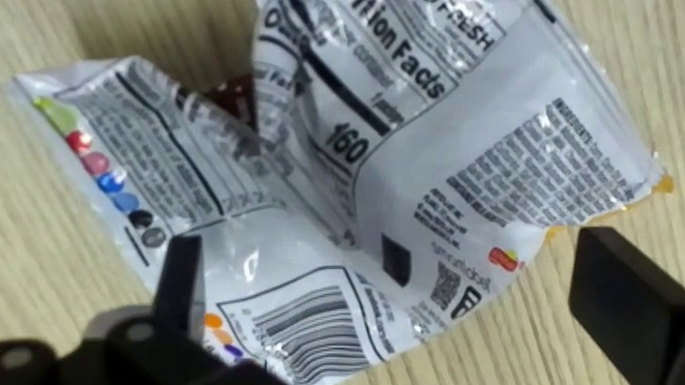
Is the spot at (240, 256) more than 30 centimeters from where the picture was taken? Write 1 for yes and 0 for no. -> 0
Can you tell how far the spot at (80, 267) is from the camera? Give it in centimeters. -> 19.2
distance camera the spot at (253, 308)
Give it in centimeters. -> 16.4
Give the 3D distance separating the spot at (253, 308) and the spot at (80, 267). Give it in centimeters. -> 6.0
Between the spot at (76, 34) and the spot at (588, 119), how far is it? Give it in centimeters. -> 11.9
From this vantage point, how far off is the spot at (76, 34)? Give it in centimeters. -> 16.7
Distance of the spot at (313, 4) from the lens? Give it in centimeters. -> 14.2
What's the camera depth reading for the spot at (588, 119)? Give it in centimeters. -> 15.7
